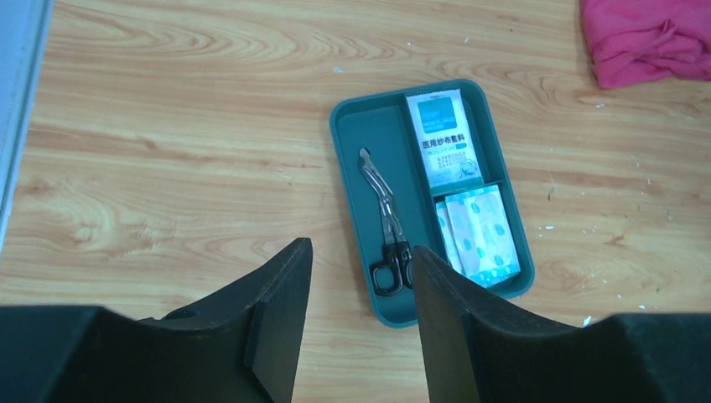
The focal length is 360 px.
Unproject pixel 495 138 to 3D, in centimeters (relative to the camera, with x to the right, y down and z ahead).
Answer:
(13.0, -6.5, 35.1)

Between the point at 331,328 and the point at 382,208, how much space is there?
12.4 cm

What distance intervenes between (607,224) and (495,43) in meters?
0.23

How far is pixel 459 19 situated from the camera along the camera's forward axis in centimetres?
39.5

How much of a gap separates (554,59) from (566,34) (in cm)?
3.5

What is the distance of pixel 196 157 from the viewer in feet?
1.15

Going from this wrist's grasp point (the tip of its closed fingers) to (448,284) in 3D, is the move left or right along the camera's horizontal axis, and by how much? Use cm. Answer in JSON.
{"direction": "right", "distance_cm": 2.4}

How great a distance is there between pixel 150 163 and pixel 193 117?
0.06 m

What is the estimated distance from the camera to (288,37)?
37.4 centimetres

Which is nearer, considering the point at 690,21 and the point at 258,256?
the point at 258,256

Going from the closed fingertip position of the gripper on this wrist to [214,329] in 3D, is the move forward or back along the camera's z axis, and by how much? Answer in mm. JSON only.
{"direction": "back", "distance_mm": 92}

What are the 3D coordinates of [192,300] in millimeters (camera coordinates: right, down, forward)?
(-156, 88, 332)

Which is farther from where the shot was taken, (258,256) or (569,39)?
(569,39)

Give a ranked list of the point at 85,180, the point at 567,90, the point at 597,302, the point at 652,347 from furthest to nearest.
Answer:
the point at 567,90 → the point at 597,302 → the point at 85,180 → the point at 652,347

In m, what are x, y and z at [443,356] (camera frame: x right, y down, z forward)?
(0.020, 0.037, 0.089)

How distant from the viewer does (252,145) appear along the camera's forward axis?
1.168ft

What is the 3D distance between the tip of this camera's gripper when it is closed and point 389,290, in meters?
0.21

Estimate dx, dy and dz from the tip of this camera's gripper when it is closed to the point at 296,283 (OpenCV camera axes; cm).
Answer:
(-2.1, 0.7, -3.1)

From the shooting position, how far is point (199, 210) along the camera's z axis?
1.126 ft

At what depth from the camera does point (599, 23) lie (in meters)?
0.38

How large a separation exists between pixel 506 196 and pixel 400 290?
139 mm

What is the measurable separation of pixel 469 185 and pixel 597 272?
16.3 cm

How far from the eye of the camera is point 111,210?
0.34 m

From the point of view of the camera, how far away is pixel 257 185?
351 mm

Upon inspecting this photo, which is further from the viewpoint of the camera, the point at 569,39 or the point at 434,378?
the point at 569,39

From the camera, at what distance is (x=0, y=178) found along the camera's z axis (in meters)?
0.37

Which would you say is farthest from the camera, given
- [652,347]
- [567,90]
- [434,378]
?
[567,90]
